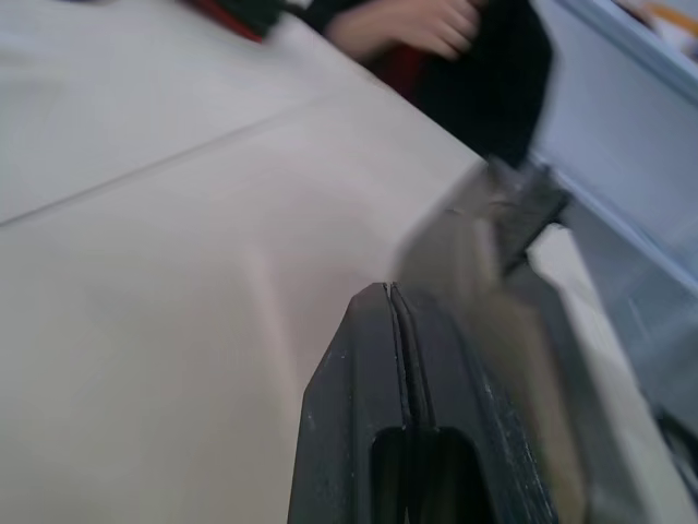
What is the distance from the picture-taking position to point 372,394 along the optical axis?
0.061m

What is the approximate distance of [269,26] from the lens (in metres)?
0.453

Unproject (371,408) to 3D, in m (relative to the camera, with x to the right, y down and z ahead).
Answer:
(0.003, 0.020, 0.059)

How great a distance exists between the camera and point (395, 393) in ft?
0.201

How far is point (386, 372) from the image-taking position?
0.064 metres

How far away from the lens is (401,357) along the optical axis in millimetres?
67

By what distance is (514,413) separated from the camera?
0.062m

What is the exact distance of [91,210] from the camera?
178mm

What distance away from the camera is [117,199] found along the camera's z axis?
190mm

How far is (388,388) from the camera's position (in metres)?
0.062

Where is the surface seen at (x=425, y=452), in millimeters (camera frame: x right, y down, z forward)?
(10, 26, 58)

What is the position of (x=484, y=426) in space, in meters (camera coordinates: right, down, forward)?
(0.019, 0.022, 0.058)
